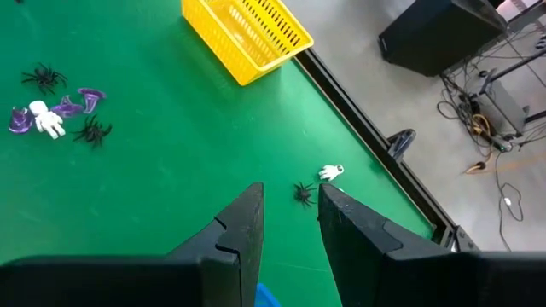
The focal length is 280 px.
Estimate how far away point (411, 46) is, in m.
2.030
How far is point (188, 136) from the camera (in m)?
0.299
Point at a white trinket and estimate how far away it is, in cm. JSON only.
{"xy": [332, 173], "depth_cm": 35.6}
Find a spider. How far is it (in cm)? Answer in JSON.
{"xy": [303, 192], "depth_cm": 33.6}
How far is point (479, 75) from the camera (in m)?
2.858
